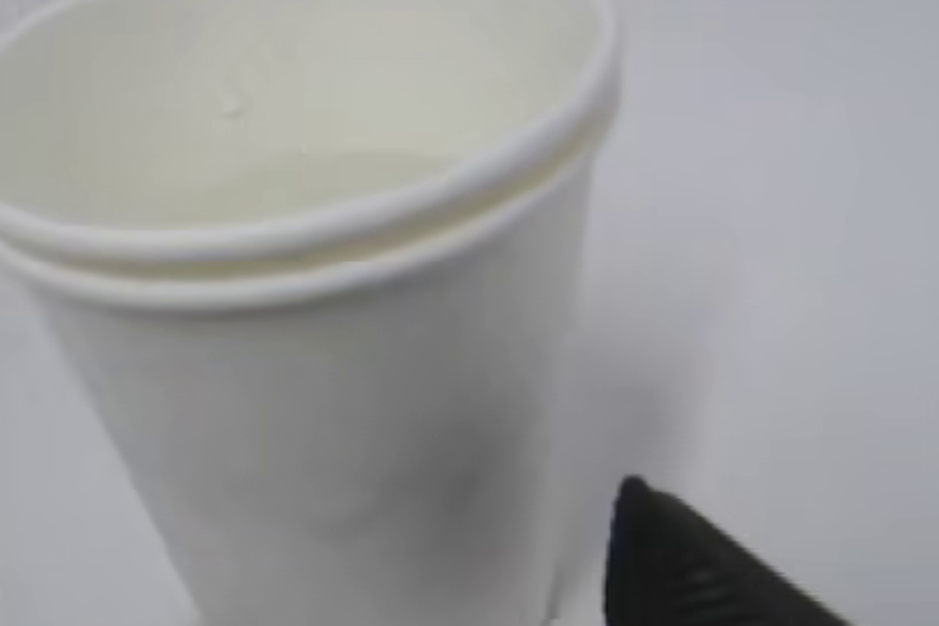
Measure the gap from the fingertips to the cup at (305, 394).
Around 2.3 cm, I'd say.
